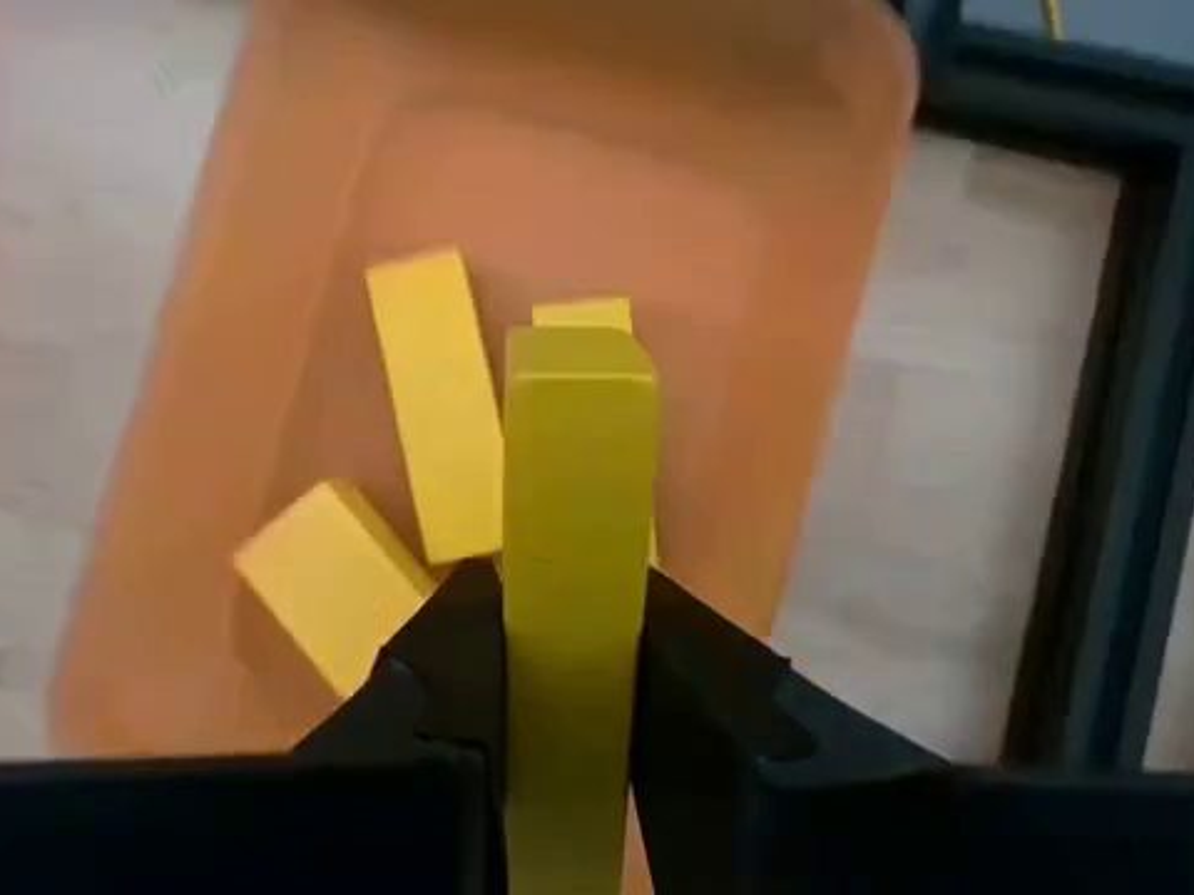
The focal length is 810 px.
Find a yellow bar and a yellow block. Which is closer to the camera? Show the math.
Yellow bar: at (424, 307), depth: about 19.5 cm
Yellow block: at (583, 384), depth: about 7.2 cm
Depths: 7.2 < 19.5
Closer to the camera: yellow block
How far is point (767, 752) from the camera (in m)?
0.06
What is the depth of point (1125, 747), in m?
0.19
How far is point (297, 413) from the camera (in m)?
0.22
